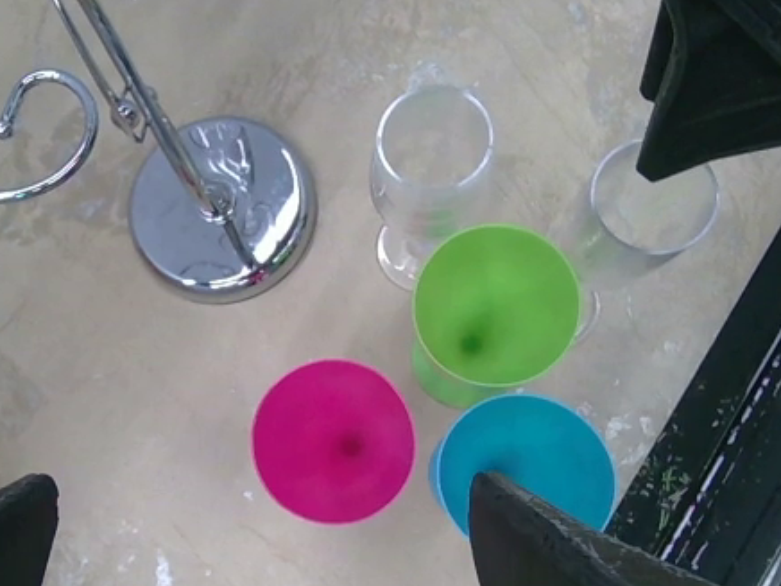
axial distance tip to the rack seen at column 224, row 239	13.7 inches
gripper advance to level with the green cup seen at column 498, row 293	9.0 inches
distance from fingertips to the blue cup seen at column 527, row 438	10.9 inches
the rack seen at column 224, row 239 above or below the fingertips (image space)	above
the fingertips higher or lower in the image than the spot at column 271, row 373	lower
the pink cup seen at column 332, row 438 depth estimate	14.2 inches
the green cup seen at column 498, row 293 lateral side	right
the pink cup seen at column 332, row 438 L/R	right
